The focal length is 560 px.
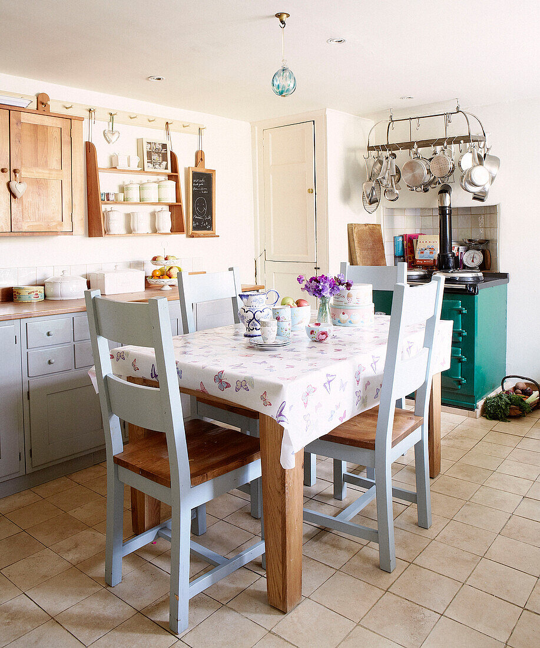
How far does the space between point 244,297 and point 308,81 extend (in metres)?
1.81

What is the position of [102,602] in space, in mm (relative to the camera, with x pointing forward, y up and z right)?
(1868, -936, -564)

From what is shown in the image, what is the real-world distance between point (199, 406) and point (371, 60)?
213 centimetres

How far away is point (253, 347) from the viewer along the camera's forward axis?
2.16m

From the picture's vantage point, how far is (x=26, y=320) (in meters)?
2.73

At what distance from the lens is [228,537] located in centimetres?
228

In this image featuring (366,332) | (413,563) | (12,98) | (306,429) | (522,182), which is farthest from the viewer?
(522,182)

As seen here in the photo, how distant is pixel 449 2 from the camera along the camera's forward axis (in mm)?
2355

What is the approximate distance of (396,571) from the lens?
201cm

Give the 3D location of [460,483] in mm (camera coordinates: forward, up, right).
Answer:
(2725, -781, 936)

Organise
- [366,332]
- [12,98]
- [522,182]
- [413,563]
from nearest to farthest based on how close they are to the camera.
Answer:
1. [413,563]
2. [366,332]
3. [12,98]
4. [522,182]

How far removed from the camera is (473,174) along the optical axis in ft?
12.6

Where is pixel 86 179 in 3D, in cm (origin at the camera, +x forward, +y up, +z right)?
(366, 95, -121)

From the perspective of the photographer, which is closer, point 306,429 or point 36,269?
point 306,429

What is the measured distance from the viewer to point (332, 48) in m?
2.91

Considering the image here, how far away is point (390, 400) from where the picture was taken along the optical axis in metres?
1.95

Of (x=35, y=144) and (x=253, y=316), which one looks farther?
(x=35, y=144)

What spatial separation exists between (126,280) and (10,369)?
1.08 meters

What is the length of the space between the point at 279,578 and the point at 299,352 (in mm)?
769

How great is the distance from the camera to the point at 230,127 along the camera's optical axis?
4637mm

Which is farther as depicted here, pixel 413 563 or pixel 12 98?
pixel 12 98

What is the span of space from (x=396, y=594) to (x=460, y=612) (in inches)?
8.2

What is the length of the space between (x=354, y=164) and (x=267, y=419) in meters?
3.39
